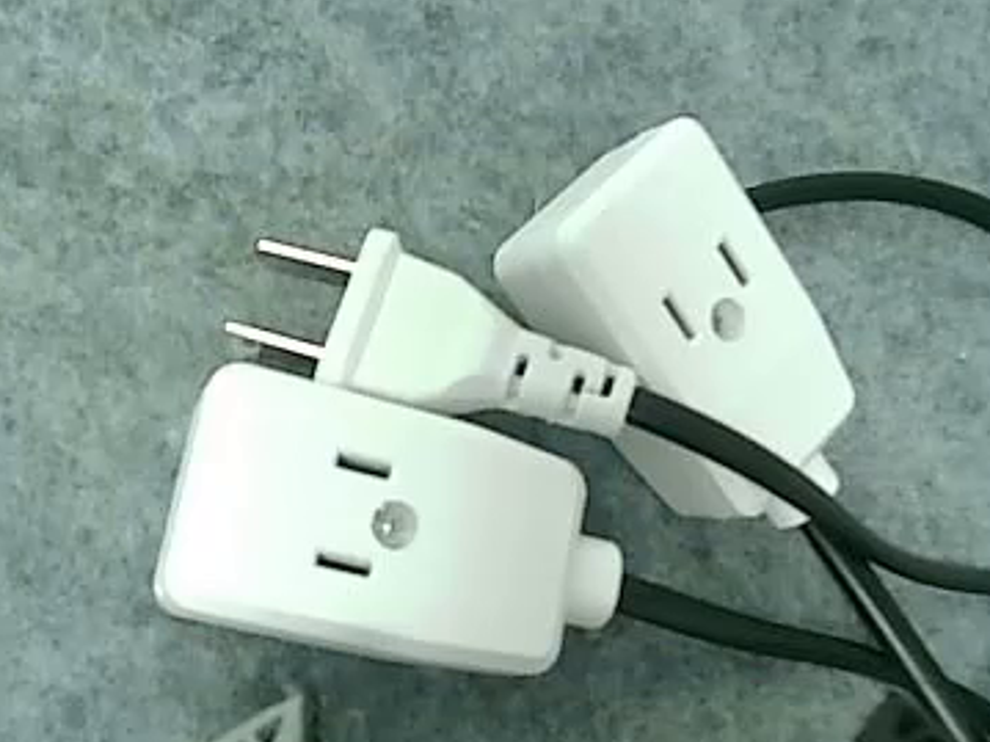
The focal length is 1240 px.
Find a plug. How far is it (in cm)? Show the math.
Position in the image: (343, 519)
Endpoints: (177, 481), (620, 584)
Size in pixels = sqrt((620 - 177)^2 + (584 - 481)^2) = 455 px
Actual size: about 5.7 cm
Depth = focal length * actual size / size in pixels = 1240 * 5.7 / 455 = 15.5 cm
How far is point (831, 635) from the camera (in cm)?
18.4
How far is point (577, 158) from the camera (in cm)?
19.3
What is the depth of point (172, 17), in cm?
17.7
